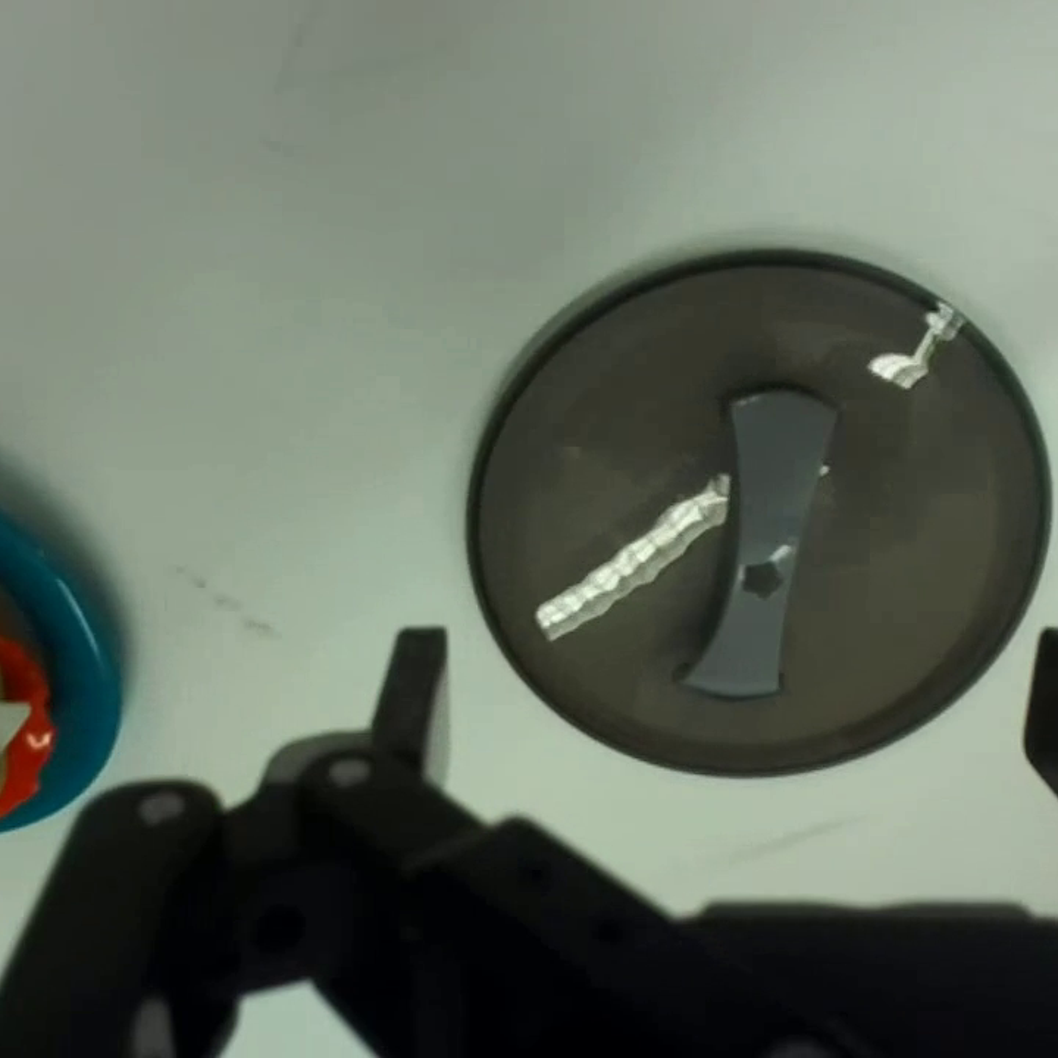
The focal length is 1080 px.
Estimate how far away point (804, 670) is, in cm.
22.5
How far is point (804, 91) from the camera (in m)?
0.183
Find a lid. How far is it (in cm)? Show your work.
Pixel: (761, 504)
Endpoints: (470, 513), (1048, 513)
Apparent size = 1048 - 470 = 578 px
True size ~ 11.3 cm
Depth = focal length * true size / apparent size = 1080 * 11.3 / 578 = 21.1 cm
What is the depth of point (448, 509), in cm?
22.0
